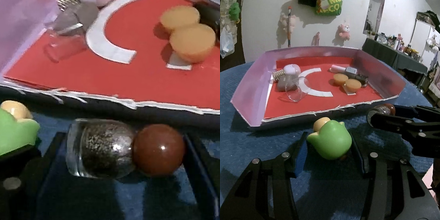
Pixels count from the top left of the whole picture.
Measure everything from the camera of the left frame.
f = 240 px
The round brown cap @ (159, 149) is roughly 2.5 cm across.
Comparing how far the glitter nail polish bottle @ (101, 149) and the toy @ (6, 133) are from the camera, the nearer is the glitter nail polish bottle.
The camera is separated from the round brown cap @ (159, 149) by 10.4 cm.
